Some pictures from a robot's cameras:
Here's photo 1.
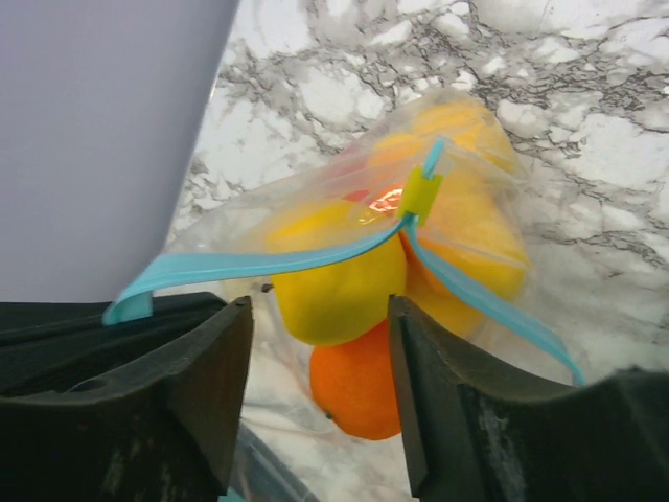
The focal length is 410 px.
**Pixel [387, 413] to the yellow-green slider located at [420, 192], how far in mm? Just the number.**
122

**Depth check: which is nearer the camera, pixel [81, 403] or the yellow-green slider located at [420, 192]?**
pixel [81, 403]

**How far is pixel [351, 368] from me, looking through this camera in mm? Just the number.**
234

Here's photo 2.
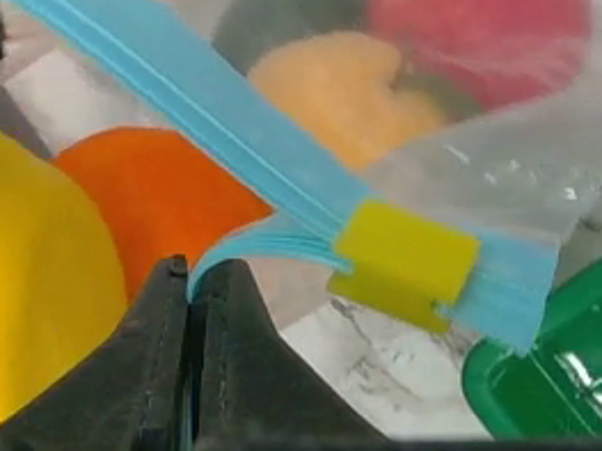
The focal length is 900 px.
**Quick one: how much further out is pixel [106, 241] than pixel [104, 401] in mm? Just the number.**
120

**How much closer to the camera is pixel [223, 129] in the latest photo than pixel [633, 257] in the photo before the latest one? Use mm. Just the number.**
119

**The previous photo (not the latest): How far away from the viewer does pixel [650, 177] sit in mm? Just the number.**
244

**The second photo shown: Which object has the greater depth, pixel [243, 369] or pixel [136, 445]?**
pixel [243, 369]

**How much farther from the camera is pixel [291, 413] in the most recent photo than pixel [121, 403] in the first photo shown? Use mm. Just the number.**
21

